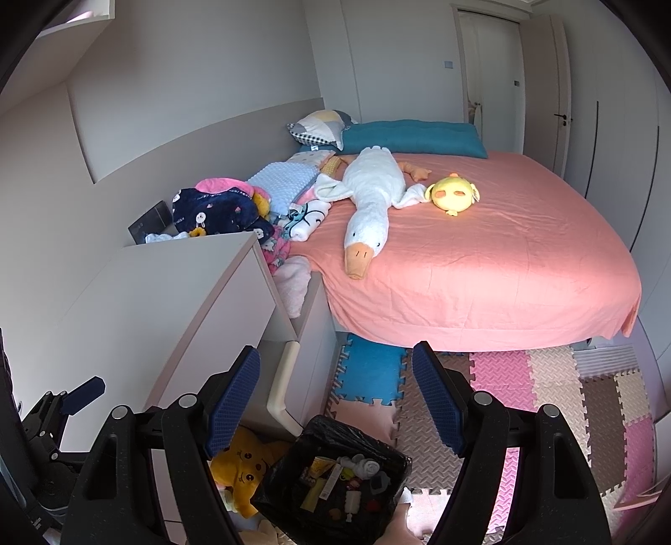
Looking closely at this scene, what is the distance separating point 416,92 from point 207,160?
7.667 ft

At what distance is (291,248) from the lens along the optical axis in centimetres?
86.5

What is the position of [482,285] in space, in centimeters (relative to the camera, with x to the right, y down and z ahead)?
(46.8, 1.0, 72.6)

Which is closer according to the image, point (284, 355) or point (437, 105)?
point (284, 355)

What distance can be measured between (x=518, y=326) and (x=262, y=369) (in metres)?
0.883

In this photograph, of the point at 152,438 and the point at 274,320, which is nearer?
the point at 152,438

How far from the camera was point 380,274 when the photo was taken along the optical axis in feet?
2.597

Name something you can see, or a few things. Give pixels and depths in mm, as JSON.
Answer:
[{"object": "black bag", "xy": [390, 455], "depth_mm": 583}, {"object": "yellow plush toy", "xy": [243, 465], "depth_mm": 641}, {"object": "white desk", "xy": [168, 289], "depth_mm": 354}, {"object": "pink sheet", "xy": [482, 252], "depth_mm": 738}, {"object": "white goose plush", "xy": [369, 201], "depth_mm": 877}]

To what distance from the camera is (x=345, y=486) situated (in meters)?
0.630

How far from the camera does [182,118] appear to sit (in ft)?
2.282

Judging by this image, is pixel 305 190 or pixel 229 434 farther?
pixel 305 190

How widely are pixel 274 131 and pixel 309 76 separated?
1.133 metres

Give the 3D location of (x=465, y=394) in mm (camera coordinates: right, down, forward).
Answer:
(52, 44, 86)

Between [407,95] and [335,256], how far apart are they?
2.383 meters

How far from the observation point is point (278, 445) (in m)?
0.734

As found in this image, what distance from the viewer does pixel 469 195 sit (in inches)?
34.70

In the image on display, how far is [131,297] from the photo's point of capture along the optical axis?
35.9 cm

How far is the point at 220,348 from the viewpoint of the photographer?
351mm
